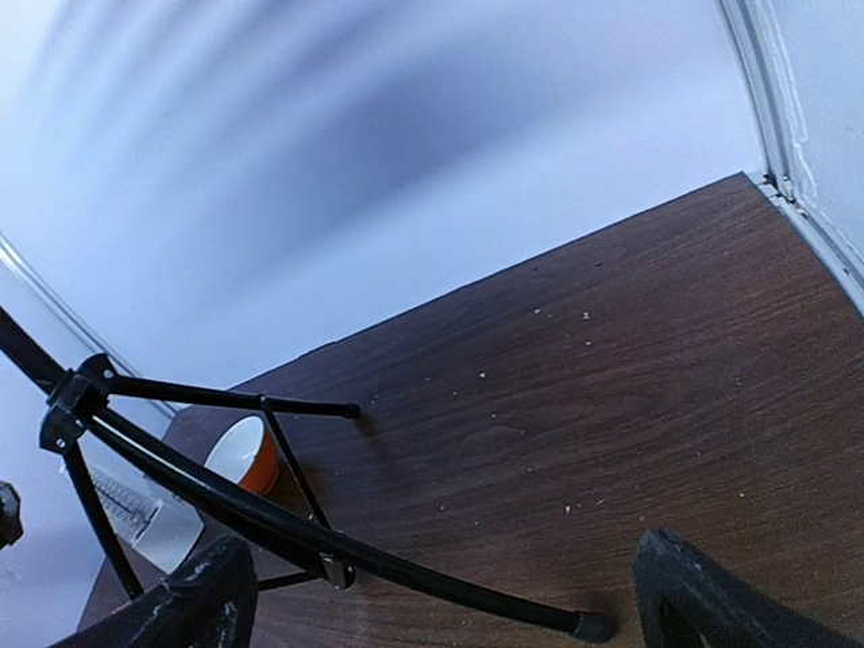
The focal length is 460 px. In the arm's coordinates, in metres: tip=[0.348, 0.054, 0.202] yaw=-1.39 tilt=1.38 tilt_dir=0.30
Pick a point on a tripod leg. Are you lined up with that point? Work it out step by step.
Tripod leg: pixel (76, 466)
Spot straight below the gripper: below the picture
Gap right in the picture ≈ -0.191 m
Gap up in the picture ≈ 0.056 m
Picture right, in the arm's axes = (cos(yaw), sin(yaw)) = (cos(-1.39), sin(-1.39)) = (0.180, -0.984)
Picture up, in the arm's axes = (-sin(yaw), cos(yaw)) = (0.984, 0.180)
Move = gap right · picture right + gap up · picture up = -0.191 · (0.180, -0.984) + 0.056 · (0.984, 0.180) = (0.021, 0.198) m
Goal = tip + move = (0.348, 0.054) + (0.021, 0.198) = (0.369, 0.252) m
Distance to move = √(0.021² + 0.198²) = 0.199 m
Lined up (within 0.02 m)? 0.199 ≥ 0.02, so no
